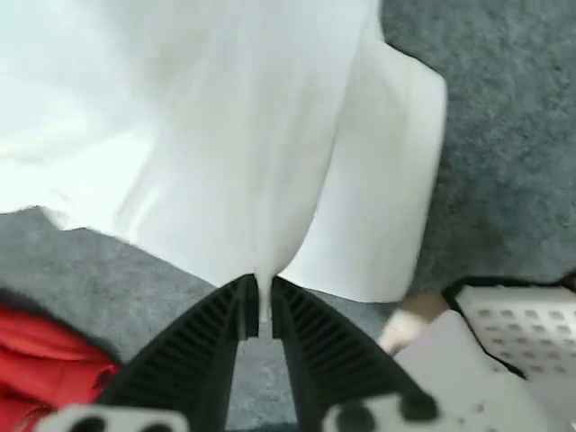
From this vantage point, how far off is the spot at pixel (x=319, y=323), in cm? 10.4
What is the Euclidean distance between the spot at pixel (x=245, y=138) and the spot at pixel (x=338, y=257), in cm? 7.3
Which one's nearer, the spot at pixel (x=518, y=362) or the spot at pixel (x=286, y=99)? spot at pixel (x=286, y=99)
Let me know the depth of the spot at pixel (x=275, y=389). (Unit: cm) 23.4
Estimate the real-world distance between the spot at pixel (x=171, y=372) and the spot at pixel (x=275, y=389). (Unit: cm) 16.2
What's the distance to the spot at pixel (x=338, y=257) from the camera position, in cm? 19.9
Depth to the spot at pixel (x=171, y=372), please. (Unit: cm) 8.8
